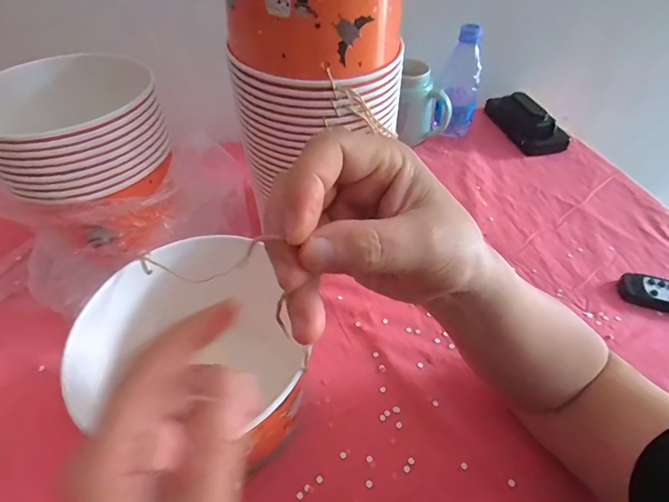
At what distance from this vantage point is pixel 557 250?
0.494 metres

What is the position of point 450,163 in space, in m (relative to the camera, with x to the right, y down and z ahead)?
(0.179, -0.135, 0.605)

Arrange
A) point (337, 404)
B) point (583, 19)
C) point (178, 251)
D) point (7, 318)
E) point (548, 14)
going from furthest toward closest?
point (548, 14), point (583, 19), point (7, 318), point (337, 404), point (178, 251)

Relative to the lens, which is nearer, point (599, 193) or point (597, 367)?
point (597, 367)

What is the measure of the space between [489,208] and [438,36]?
52.5 cm

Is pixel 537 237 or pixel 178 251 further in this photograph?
pixel 537 237

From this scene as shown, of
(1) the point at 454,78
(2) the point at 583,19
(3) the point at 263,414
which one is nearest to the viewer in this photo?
(3) the point at 263,414

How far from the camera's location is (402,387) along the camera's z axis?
37.3 cm

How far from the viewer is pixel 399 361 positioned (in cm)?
38.9

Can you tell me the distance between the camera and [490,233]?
1.673 feet

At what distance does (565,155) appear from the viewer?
2.064 feet

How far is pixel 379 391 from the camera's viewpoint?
370 mm

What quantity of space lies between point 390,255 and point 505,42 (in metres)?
0.730

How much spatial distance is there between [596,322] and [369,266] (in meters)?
0.376

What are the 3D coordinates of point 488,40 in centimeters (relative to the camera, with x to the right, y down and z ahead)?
(29.6, -40.2, 75.3)

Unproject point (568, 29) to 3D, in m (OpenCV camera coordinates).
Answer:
(0.321, -0.303, 0.539)

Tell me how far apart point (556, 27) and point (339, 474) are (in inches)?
25.09

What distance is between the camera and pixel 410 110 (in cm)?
59.1

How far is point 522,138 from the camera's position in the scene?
25.96 inches

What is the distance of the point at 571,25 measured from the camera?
52.4 cm

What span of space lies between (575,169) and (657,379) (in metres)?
0.344

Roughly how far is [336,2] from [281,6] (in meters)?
0.039

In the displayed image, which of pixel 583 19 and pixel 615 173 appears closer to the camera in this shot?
pixel 583 19
